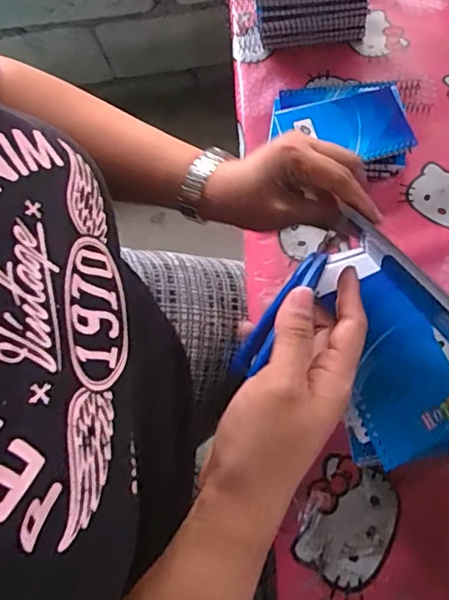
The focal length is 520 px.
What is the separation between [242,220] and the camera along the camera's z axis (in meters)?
0.389

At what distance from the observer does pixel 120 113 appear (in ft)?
1.365

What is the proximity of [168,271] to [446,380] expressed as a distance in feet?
0.949

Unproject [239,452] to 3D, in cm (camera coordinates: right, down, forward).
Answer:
(1.2, 6.8, 29.1)

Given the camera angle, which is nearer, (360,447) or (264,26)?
(360,447)

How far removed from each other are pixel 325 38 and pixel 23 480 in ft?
1.772

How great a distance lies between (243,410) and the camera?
0.968 ft

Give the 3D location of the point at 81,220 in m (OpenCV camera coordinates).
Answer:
(-0.075, -0.048, 0.296)

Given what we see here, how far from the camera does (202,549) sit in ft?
0.956

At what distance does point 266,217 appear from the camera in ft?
1.221

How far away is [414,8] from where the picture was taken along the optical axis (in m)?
0.577

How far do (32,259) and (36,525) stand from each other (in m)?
0.106

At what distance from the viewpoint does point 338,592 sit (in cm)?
44.5

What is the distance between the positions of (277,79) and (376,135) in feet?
0.505

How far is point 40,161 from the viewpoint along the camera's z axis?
0.940 feet

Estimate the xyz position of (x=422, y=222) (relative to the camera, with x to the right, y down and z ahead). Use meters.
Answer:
(0.203, -0.082, 0.501)

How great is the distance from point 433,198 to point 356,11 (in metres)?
0.238

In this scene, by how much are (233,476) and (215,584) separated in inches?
1.69

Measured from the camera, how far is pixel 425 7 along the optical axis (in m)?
0.574
